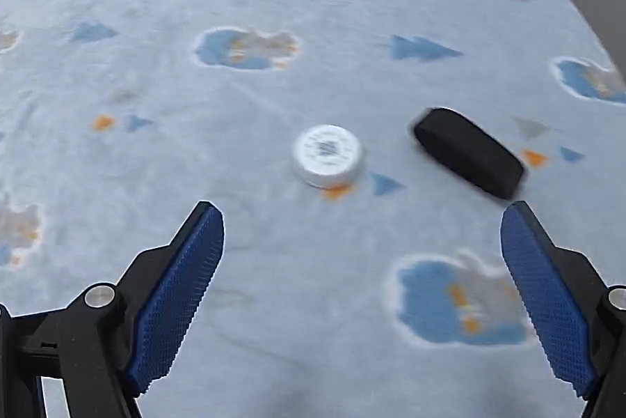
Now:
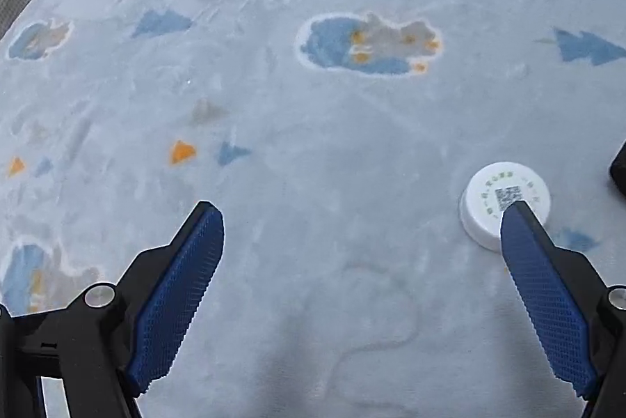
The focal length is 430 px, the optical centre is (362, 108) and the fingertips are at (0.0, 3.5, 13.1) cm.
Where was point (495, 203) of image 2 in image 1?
[317, 151]
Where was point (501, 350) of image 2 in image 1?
[321, 254]
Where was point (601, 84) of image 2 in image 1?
[424, 75]
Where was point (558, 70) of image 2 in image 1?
[388, 65]
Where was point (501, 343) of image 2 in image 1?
[321, 250]
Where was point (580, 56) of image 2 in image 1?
[410, 55]
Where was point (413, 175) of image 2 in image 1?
[263, 135]
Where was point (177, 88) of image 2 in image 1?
[101, 79]
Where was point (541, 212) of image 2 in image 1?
[351, 159]
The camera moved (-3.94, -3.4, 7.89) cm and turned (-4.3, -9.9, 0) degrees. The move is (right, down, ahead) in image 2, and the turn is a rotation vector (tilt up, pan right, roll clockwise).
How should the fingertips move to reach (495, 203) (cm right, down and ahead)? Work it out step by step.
Same point in image 1: (317, 151)
Lens distortion: too large to triangulate
Estimated depth ≈ 17.1 cm
Right of the camera ≈ 5.6 cm
Down from the camera ≈ 4.0 cm
Offset = (right, down, depth) - fingertips = (5.6, 4.0, 17.1) - (0.0, 3.5, 13.1) = (5.6, 0.5, 4.0) cm
Would closing now pinch that exact spot? no
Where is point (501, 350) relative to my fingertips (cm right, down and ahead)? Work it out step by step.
Same point in image 1: (321, 254)
Lens distortion: too large to triangulate
Estimated depth ≈ 14.1 cm
Right of the camera ≈ 5.4 cm
Down from the camera ≈ 9.4 cm
Offset = (right, down, depth) - fingertips = (5.4, 9.4, 14.1) - (0.0, 3.5, 13.1) = (5.4, 5.9, 1.0) cm
Would closing now pinch that exact spot? no
